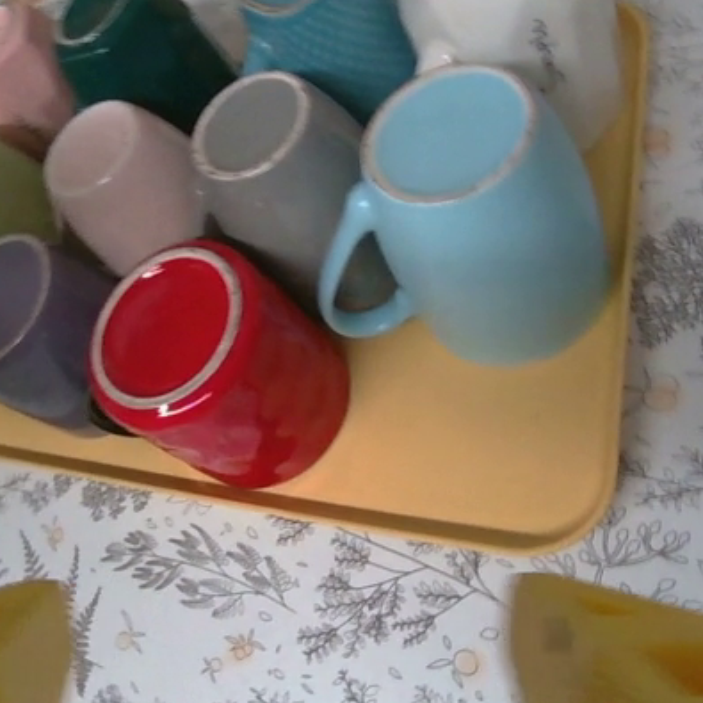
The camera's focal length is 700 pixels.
If a visual-servo error is the red mug at (210, 363)'s pixel position minus the light blue mug at (476, 198)'s, does the x part of that error point left or right? left
If a waterline drawn on the image rose steadily from its bottom edge, which of the red mug at (210, 363) or the handle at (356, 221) would it reach last? the handle
In standard image pixel coordinates, would the check x(the light blue mug at (476, 198)) > x(the red mug at (210, 363)) pass? yes
Counting pixel rows from the top of the image, which of the red mug at (210, 363) or the handle has the higher row index? the red mug
